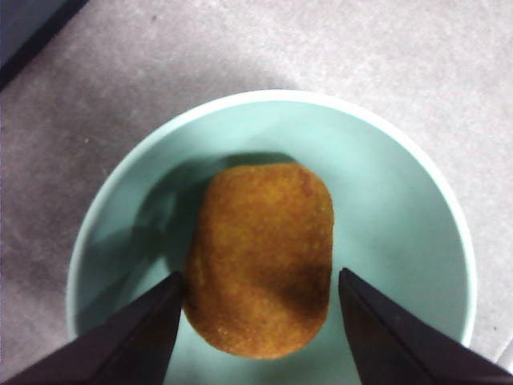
1. the 3d offset from hand to the small dull yellowish-brown oval fruit located at (260,260) in hand frame
Answer in centimeters. A rough figure will do. Count right and up and forward as positive.
[+0, +1, -1]
